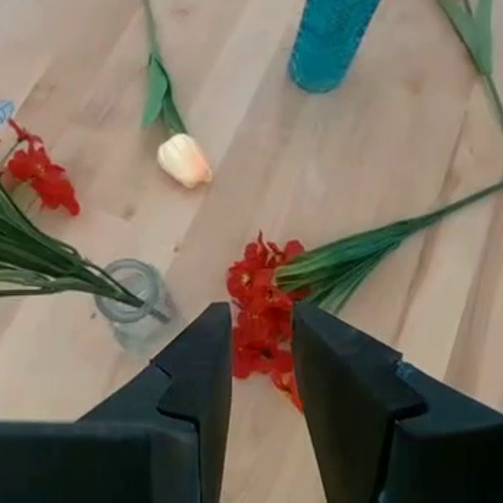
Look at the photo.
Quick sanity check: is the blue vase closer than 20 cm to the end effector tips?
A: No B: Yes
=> A
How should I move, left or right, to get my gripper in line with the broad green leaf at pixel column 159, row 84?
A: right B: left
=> B
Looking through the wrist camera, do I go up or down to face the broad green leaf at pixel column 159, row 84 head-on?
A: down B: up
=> B
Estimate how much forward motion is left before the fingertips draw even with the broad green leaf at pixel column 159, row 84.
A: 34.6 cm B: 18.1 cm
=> A
